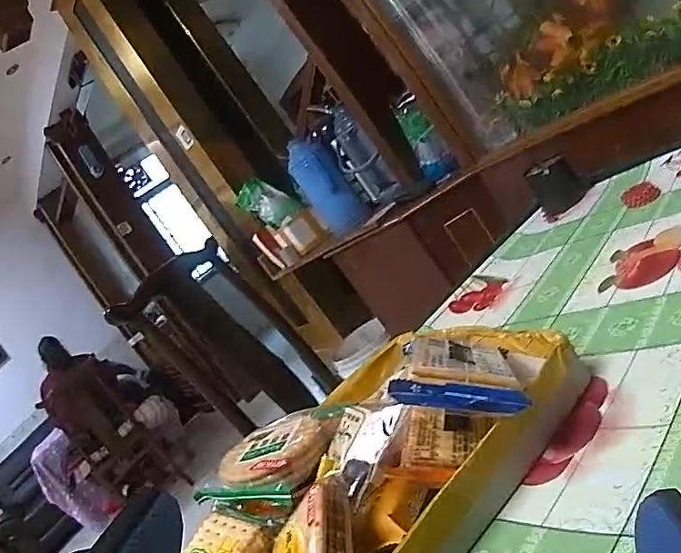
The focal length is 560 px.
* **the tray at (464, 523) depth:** 25.2 centimeters
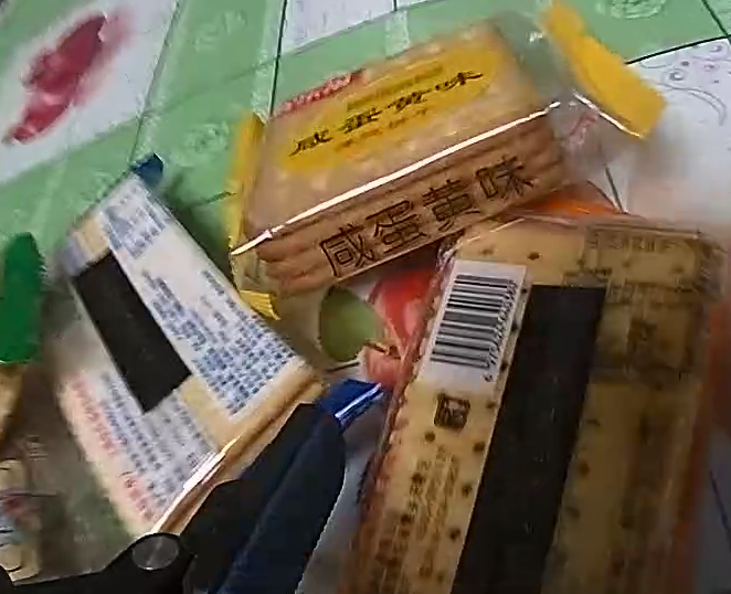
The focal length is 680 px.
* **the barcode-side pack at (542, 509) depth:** 10.3 centimeters
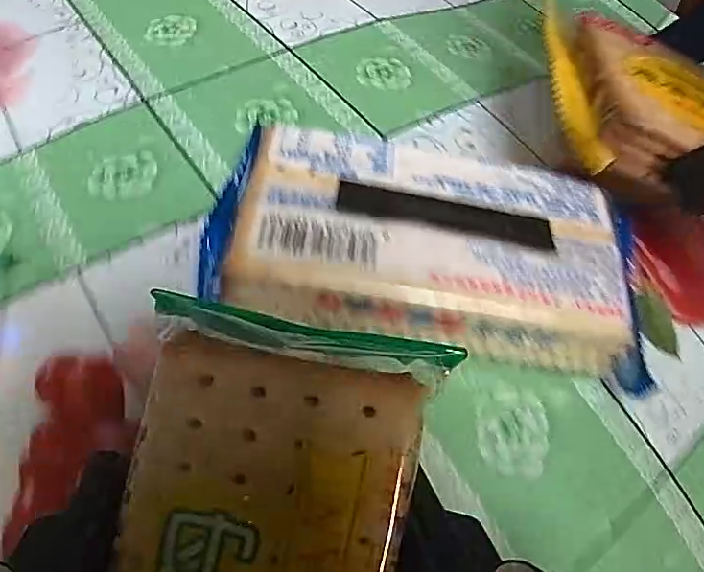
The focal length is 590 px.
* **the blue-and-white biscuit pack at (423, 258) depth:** 14.1 centimeters
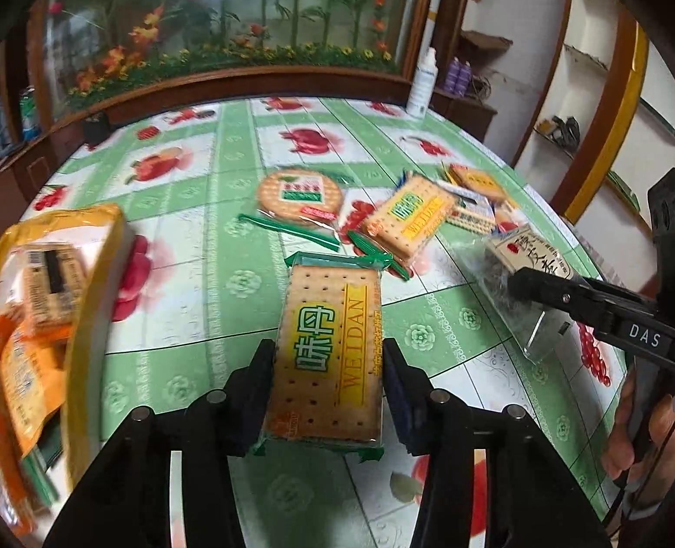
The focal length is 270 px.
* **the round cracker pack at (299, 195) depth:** 21.7 centimeters
